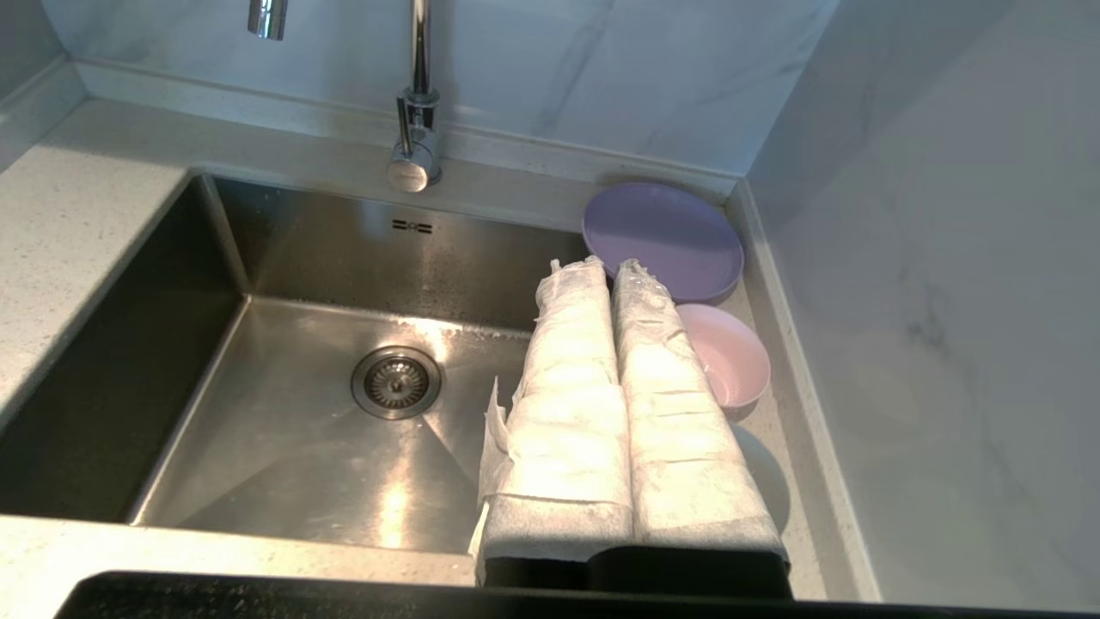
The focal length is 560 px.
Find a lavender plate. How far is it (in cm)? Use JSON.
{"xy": [662, 236], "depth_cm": 72.7}
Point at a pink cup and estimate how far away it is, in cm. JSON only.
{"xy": [730, 357], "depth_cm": 60.6}
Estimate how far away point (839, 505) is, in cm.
48.0
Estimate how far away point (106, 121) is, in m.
0.669
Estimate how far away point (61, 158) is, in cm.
61.6
